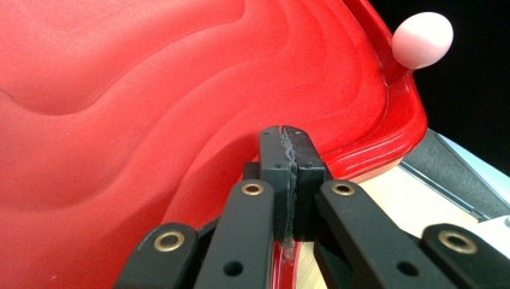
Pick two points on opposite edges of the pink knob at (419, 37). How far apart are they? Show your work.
True span ~ 3.2 cm
Opposite edges: (403, 21), (440, 58)
Apparent span = sqrt((440 - 403)**2 + (58 - 21)**2) = 52 px
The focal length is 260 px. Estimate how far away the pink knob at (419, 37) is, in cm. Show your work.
Depth = focal length * true span / apparent span = 260 * 3.2 / 52 = 16.0 cm
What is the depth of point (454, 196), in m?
1.250
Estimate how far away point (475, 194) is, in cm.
128.1
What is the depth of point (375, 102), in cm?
17.3
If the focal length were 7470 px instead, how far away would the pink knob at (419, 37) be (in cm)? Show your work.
Depth = focal length * true span / apparent span = 7470 * 3.2 / 52 = 459.7 cm
